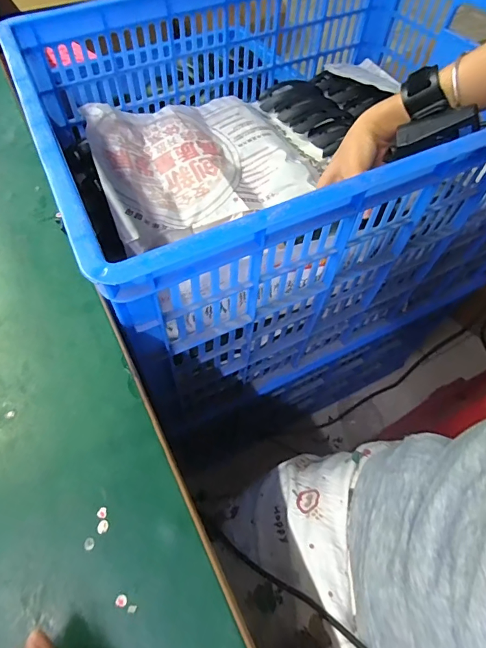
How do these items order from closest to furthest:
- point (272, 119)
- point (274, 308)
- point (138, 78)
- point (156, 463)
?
point (156, 463)
point (274, 308)
point (138, 78)
point (272, 119)

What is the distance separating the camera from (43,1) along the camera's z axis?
3.638 feet

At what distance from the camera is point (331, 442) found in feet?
3.350

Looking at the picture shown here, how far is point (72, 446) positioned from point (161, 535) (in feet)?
0.262

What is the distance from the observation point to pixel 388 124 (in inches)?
16.61

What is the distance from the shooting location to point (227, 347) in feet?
1.583

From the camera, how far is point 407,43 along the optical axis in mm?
685

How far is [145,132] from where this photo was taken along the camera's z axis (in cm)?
62.1

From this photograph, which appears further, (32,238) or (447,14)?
(447,14)

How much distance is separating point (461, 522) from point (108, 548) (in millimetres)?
255

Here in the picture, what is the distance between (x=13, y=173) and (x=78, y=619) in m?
0.392

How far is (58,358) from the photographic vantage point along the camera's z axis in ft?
0.980

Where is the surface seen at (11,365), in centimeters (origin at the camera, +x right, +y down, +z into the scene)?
(-17.4, 3.0, 29.3)

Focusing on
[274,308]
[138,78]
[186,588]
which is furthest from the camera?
[138,78]

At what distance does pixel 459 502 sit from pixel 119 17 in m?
0.671

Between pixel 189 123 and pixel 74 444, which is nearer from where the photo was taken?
pixel 74 444

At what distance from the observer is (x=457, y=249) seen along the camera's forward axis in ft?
1.977

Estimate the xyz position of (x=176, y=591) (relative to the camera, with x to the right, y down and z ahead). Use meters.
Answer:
(-0.038, 0.144, 0.237)

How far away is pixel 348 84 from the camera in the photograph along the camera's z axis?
2.318 ft

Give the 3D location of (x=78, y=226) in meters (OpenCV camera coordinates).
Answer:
(-0.124, -0.074, 0.287)

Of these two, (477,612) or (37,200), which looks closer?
(477,612)

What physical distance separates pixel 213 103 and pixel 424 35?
1.216 ft

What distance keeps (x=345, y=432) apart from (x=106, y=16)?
0.965 metres
